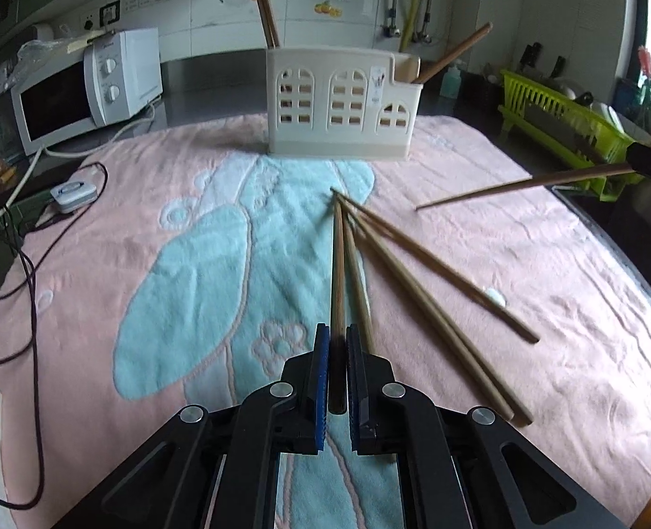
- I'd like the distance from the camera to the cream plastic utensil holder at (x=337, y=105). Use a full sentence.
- The estimated depth of the cream plastic utensil holder at (x=337, y=105) from the camera is 12.2 in.
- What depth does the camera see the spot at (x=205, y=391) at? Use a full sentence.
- From where the picture was taken, the spot at (x=205, y=391) is about 6.0 in away.
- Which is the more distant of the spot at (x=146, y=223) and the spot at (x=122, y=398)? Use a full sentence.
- For the spot at (x=146, y=223) versus the spot at (x=122, y=398), the deeper object is the spot at (x=146, y=223).
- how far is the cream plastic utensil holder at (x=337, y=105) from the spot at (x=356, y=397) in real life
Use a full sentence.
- Measured in 3D, the distance from the spot at (x=356, y=397) to the cream plastic utensil holder at (x=337, y=105) is 12.8 in.
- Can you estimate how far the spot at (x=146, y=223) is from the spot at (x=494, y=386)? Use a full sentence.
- The real-world distance between the spot at (x=494, y=386) and the spot at (x=146, y=223) is approximately 13.0 in.
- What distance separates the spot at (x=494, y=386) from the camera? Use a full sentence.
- The spot at (x=494, y=386) lies at roughly 6.1 in from the camera.
